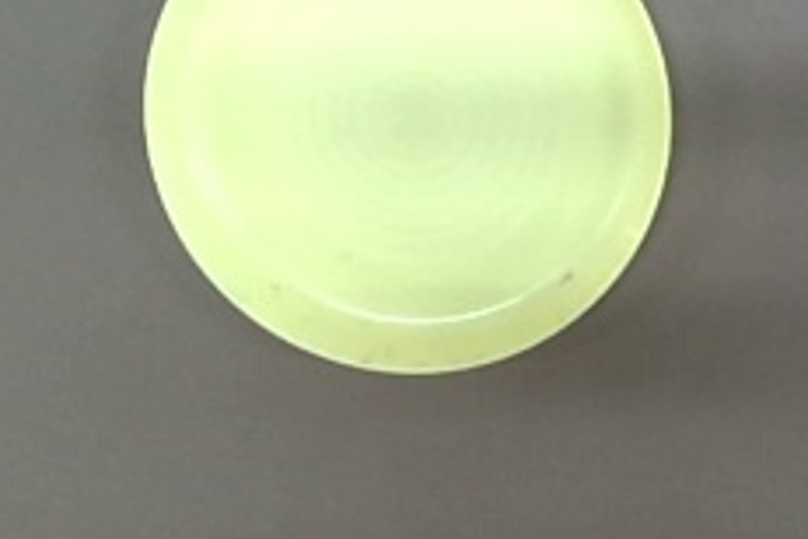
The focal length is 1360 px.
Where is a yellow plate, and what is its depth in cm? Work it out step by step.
Position in the image: (407, 75)
Edge pixels: (145, 115), (669, 115)
Apparent size = 669 - 145 = 524 px
Real size ≈ 18.6 cm
Distance from the camera = focal length × real size / apparent size = 1360 × 18.6 / 524 = 48.3 cm
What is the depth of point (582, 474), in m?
0.523
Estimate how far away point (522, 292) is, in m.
0.500
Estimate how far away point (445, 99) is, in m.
0.486
